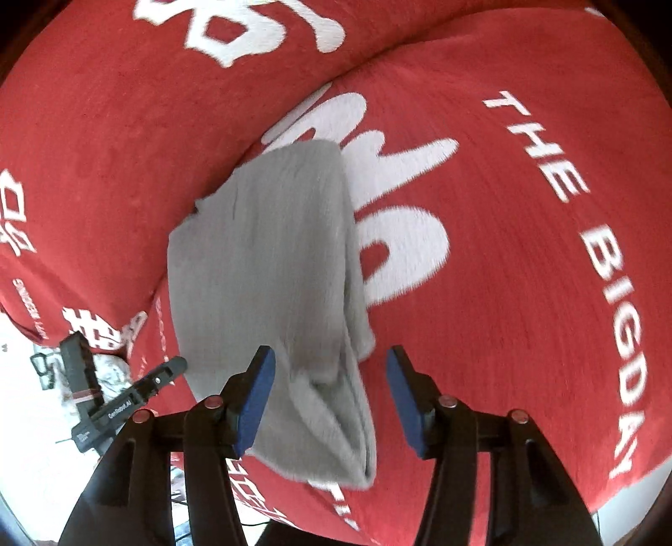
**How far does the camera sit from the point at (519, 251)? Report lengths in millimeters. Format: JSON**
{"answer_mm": 119}

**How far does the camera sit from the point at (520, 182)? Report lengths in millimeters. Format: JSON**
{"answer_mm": 119}

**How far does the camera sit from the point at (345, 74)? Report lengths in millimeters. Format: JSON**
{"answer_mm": 191}

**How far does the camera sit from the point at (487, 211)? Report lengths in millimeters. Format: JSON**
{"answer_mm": 129}

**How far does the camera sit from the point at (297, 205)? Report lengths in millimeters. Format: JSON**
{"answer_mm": 173}

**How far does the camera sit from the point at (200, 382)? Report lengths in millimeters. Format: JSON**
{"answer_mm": 229}

